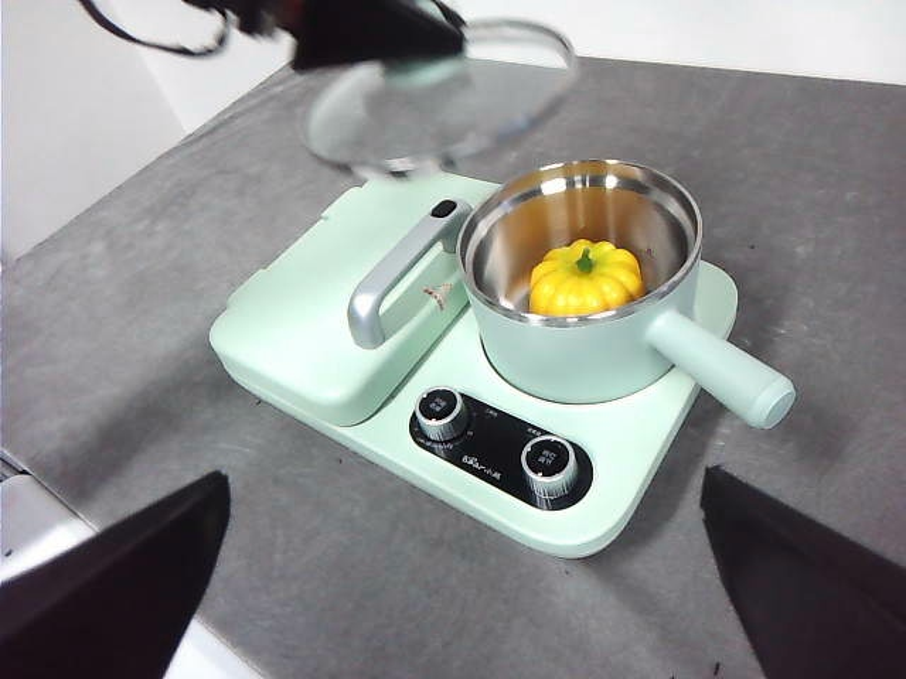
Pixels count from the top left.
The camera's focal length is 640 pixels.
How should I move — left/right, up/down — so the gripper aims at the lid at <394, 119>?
Needs 1.5 inches to the left and 2.2 inches up to point at the lid at <394, 119>.
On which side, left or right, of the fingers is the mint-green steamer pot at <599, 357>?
Should be right.
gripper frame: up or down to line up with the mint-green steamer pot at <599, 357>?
In the gripper's frame, pointing straight at the mint-green steamer pot at <599, 357> requires the gripper to move down.
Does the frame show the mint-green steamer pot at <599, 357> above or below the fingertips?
The mint-green steamer pot at <599, 357> appears above the fingertips in the frame.
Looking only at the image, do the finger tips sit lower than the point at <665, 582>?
No.
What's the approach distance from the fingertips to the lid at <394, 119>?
Something like 10.4 inches.
